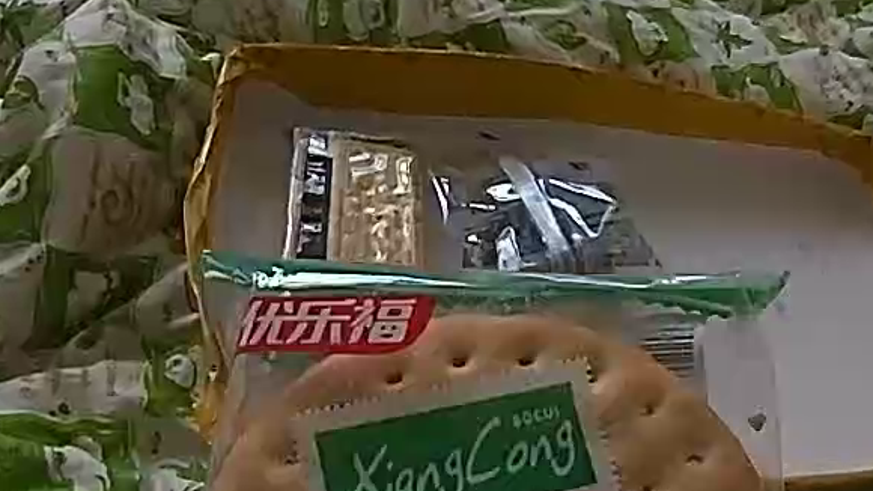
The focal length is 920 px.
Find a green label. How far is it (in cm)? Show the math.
Position in the image: (455, 460)
Edges: (324, 486), (583, 434)
Size in the image = √((583 − 324)² + (486 − 434)²) = 264 px
Real size ≈ 3.2 cm
Distance = focal length × real size ÷ size in the image = 920 × 3.2 ÷ 264 = 11.2 cm
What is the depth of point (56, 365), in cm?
26.0
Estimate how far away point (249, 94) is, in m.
0.320
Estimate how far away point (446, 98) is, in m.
0.357
